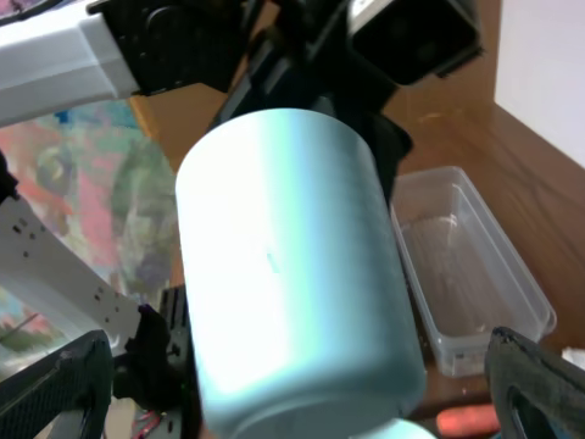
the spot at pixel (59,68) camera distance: 0.23 m
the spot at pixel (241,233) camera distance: 0.11 m
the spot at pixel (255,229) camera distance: 0.11 m
